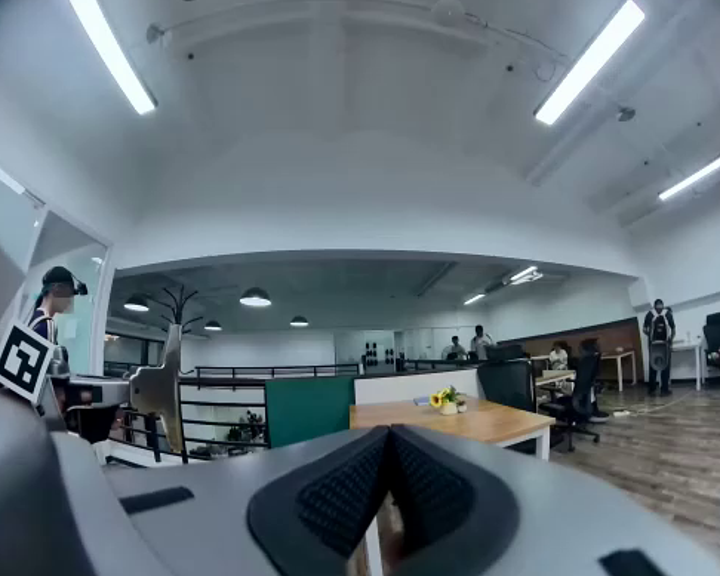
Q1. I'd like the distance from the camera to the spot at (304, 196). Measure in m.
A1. 2.318 meters

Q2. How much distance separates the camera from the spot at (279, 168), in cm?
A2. 243.2 centimeters

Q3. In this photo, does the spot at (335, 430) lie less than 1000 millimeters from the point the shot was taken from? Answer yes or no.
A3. no

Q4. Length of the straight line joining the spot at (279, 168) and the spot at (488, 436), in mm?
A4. 3018 millimeters

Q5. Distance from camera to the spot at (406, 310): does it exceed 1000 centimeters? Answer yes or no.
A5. no

